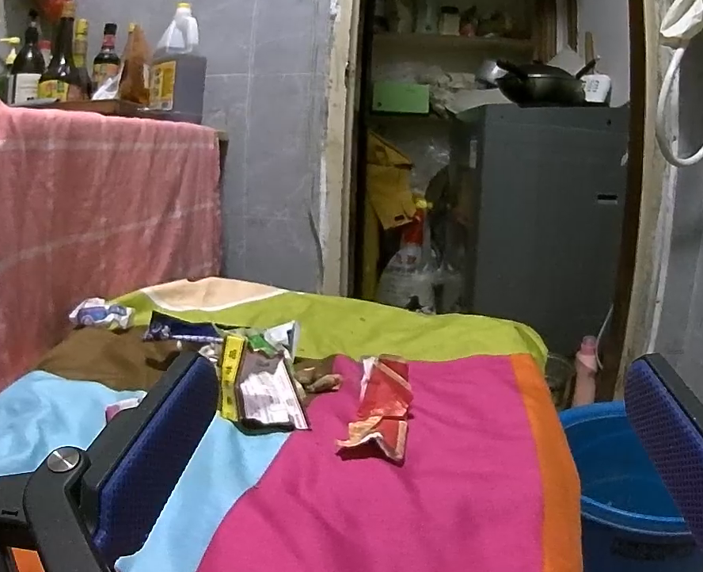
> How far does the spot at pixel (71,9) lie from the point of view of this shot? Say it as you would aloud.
Seven hundred sixty-one millimetres
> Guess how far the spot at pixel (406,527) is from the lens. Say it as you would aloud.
Two hundred fifty-five millimetres
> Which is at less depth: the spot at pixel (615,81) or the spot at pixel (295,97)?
The spot at pixel (295,97)
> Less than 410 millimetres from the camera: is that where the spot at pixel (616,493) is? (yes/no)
No
